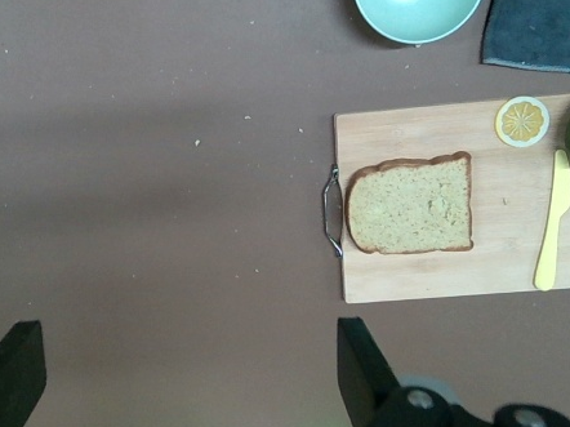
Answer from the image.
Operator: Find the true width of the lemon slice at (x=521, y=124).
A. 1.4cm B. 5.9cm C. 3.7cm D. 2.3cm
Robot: B
